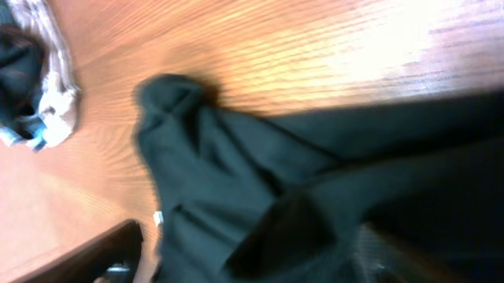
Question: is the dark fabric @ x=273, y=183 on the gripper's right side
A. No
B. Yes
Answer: B. Yes

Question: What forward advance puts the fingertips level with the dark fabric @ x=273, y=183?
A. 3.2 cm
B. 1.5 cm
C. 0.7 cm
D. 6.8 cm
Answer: D. 6.8 cm

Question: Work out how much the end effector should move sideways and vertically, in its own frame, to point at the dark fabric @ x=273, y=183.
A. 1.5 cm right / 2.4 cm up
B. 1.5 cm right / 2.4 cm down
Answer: B. 1.5 cm right / 2.4 cm down

